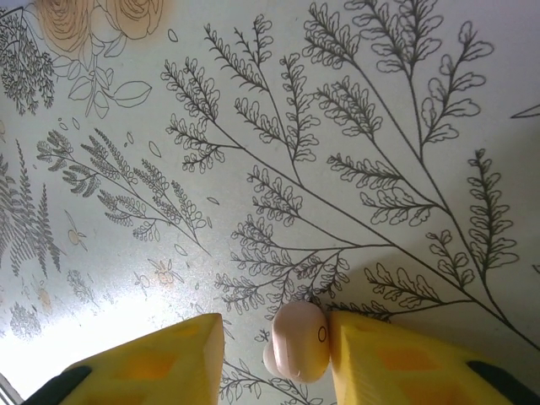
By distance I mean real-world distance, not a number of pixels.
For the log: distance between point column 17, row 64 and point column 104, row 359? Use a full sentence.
The direct distance between point column 17, row 64 and point column 104, row 359 works out to 14.9 cm.
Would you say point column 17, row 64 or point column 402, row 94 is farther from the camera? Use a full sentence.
Between point column 402, row 94 and point column 17, row 64, the one that lies farther from the camera is point column 17, row 64.
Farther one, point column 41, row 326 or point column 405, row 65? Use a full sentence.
Of point column 41, row 326 and point column 405, row 65, the more distant from the viewpoint is point column 41, row 326.
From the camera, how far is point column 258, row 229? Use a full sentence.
Along the camera's viewing axis, point column 258, row 229 is 9.9 cm out.
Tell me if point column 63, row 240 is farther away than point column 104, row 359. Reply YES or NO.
YES
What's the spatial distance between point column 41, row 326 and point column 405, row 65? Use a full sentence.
The straight-line distance between point column 41, row 326 and point column 405, row 65 is 25.5 cm.
